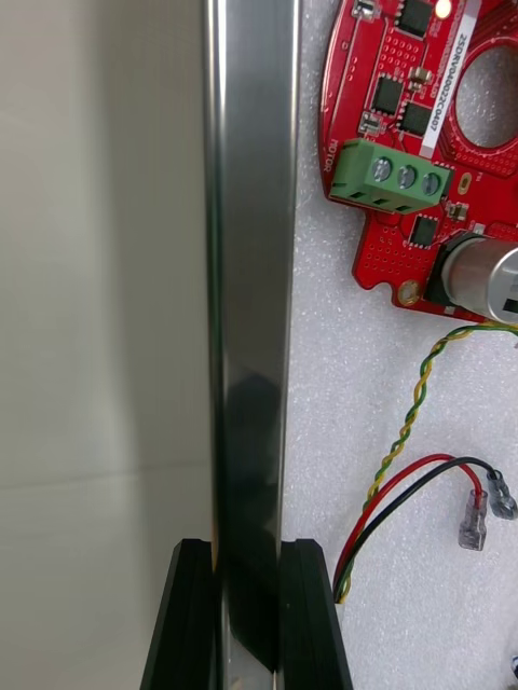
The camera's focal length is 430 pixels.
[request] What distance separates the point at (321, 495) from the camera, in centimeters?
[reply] 15.6 centimeters
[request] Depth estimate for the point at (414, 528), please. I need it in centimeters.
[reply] 17.8 centimeters
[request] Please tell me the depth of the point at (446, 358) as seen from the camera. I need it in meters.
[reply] 0.148 meters
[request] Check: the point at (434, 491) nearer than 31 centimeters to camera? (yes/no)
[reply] yes
